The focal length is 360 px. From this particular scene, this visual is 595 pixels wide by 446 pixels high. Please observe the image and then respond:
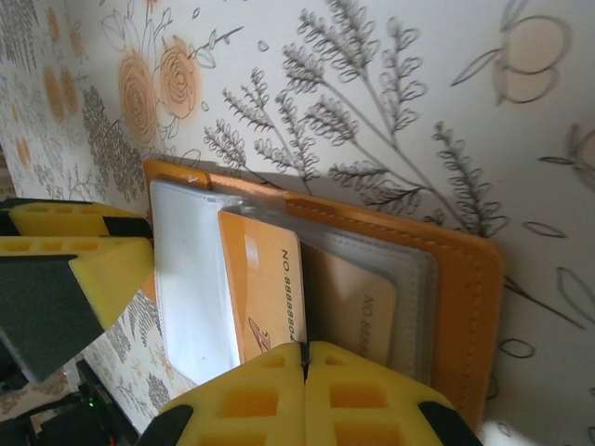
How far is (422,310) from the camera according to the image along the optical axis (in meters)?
0.08

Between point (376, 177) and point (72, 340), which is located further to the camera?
point (72, 340)

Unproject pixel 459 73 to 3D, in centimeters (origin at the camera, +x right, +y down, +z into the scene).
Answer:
(3.0, -2.8, 6.9)

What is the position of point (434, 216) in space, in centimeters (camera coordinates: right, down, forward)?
(3.0, -0.1, 8.0)

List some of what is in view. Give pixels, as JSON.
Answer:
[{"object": "clear sleeve", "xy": [186, 279]}]

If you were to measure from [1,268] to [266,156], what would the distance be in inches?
3.99

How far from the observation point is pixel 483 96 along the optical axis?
0.07m

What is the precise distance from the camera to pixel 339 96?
8.9 cm

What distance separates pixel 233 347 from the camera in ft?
0.45

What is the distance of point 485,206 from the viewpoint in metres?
0.07

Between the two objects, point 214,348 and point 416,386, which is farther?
point 214,348

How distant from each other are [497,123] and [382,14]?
33 millimetres

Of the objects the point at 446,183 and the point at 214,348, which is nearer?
the point at 446,183

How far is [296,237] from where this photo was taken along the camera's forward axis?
0.09m

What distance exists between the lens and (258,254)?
10.6cm

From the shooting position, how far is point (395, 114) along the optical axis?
80mm

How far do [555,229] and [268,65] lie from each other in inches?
3.22
